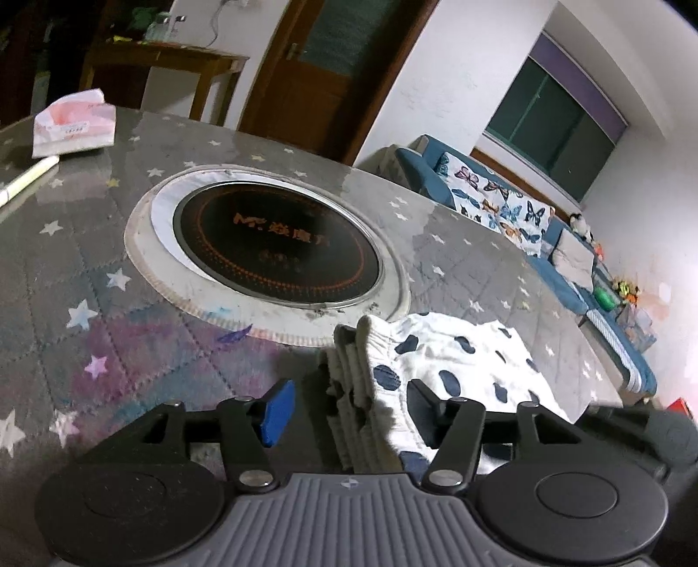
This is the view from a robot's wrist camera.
Prompt: distance from camera to pixel (x=320, y=405) in cm?
Response: approximately 20.2 cm

Prompt: Pixel (x=76, y=318) is less than 7.1 cm from camera, true? (Y/N)
Response: N

Prompt: What distance separates pixel (x=535, y=244) from the camera in cm?
Response: approximately 237.2 cm

